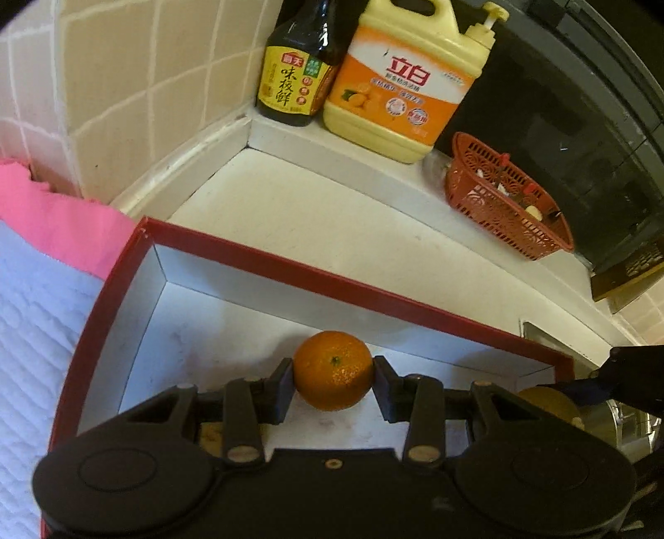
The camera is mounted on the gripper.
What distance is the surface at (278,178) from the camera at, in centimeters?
Somewhere near 35.1 centimeters.
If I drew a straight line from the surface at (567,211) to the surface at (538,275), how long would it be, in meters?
Roughly 0.139 meters.
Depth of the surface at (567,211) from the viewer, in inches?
Looks like 15.7 inches.
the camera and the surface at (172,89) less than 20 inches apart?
yes
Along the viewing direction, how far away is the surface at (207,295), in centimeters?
Approximately 19.2 centimeters.
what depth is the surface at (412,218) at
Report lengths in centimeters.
Depth: 39.0 centimeters.
